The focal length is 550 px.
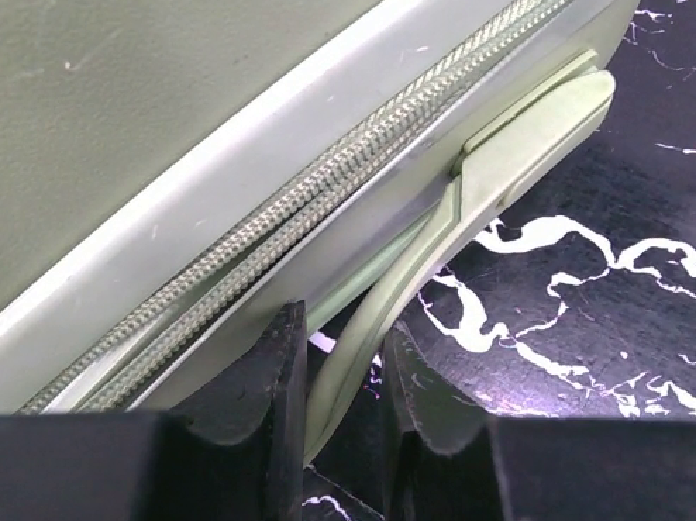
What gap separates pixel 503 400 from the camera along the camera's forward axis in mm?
198

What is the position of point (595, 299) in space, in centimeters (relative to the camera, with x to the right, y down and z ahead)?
(9.2, 1.4, 20.2)

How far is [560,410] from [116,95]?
0.580ft

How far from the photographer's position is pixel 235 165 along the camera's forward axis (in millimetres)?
91

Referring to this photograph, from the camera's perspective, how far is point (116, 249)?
3.50 inches

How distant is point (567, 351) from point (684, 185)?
0.264 ft

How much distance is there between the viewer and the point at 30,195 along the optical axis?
0.257 feet

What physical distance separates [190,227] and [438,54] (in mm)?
56

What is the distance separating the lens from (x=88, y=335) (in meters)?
0.10

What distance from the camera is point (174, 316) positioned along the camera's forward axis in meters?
0.11

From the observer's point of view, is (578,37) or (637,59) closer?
(578,37)

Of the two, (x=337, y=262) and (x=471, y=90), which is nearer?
(x=471, y=90)

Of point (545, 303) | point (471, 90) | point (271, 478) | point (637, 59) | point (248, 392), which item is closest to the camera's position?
point (271, 478)

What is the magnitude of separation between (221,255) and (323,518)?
13.4cm

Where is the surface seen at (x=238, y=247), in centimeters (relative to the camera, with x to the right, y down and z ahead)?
(-2.0, -0.2, 10.2)

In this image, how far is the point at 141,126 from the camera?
0.08m

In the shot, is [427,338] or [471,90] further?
[427,338]

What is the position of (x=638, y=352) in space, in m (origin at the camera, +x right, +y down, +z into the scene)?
(0.104, 0.033, 0.194)

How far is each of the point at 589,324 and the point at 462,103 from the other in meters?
0.12

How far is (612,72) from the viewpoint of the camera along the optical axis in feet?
0.75

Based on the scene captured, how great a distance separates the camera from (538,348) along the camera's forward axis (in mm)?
201

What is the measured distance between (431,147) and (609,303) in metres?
0.12

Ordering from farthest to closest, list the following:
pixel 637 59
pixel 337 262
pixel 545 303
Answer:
1. pixel 637 59
2. pixel 545 303
3. pixel 337 262
